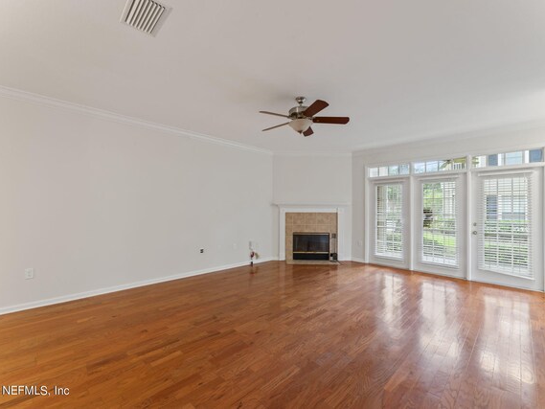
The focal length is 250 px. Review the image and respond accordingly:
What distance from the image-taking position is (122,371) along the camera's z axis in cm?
204

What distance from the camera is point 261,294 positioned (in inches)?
151

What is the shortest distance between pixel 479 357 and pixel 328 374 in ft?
4.65

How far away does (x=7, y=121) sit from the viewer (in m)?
3.08

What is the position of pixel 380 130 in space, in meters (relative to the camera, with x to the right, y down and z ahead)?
(1.95, -1.33, 4.58)

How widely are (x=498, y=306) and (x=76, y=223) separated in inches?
234

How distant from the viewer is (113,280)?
12.7 ft

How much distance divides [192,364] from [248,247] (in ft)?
12.3

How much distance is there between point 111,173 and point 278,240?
3834mm

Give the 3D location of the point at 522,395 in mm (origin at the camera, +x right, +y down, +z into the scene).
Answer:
(1777, 1357, 1817)

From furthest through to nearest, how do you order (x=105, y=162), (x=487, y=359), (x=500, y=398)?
1. (x=105, y=162)
2. (x=487, y=359)
3. (x=500, y=398)

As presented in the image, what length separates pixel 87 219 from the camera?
366 cm

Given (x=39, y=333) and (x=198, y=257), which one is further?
(x=198, y=257)

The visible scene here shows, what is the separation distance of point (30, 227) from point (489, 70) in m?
5.61

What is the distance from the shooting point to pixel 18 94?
10.2 ft

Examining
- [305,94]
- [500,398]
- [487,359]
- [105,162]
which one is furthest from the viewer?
[105,162]

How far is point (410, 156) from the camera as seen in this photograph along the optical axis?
5426 millimetres

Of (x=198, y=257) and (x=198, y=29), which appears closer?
(x=198, y=29)

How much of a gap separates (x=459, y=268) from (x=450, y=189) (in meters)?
1.52

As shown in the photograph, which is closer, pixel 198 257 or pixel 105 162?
pixel 105 162

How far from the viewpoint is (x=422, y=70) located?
258cm

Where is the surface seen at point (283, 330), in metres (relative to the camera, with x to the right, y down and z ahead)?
(0.12, 1.36, 2.72)

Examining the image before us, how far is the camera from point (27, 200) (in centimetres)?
321
